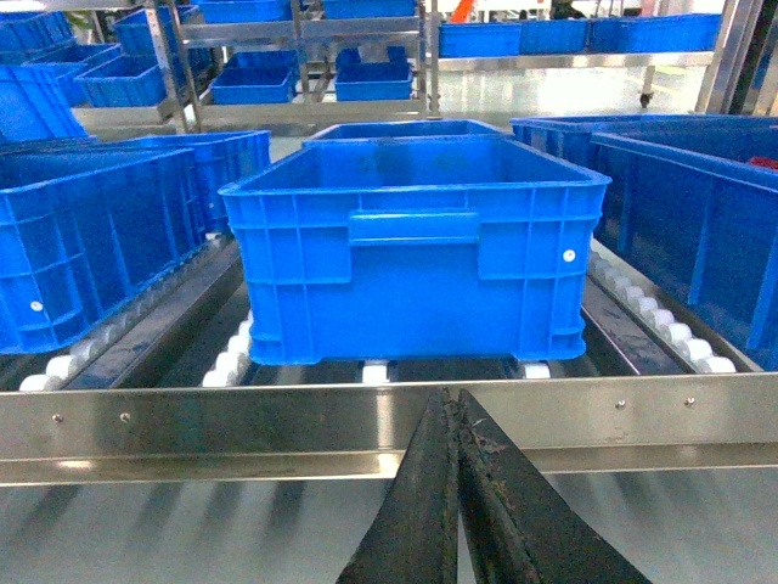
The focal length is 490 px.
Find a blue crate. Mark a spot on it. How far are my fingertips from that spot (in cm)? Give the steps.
Where the fingertips would meet: at (442, 414), depth ≈ 10.1 cm
Blue crate: at (409, 248), depth ≈ 40.7 cm
Ahead = object depth - fingertip depth = 40.7 - 10.1 = 30.6 cm
Right of the fingertips ≈ -0.1 cm
Down from the fingertips ≈ -6.9 cm
Total distance = √(ahead² + right² + down²) = √(30.6² + (-0.1)² + (-6.9)²) = 31.4 cm
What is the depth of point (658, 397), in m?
0.395
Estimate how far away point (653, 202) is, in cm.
61.3
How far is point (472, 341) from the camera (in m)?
0.443
